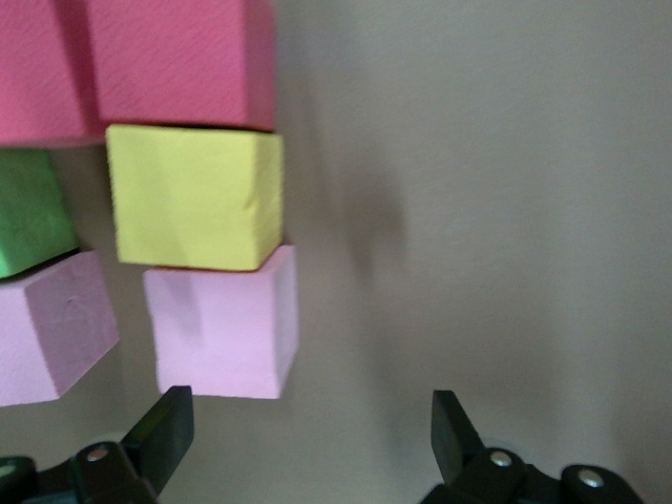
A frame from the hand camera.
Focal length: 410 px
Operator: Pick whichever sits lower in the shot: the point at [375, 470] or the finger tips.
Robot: the point at [375, 470]
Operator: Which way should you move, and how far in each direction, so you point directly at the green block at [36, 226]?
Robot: 14.6 cm to the left / 7.4 cm up
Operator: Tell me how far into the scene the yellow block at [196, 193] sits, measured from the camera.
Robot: 16.9 cm
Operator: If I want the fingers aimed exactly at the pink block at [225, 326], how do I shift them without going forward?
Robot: 4.2 cm to the left / 2.9 cm up
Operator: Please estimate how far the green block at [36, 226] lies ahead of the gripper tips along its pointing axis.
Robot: 5.0 cm
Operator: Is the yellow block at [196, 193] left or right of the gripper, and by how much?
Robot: 4.9 cm to the left
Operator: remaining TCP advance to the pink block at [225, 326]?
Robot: 2.3 cm
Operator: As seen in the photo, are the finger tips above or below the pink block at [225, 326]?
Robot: below
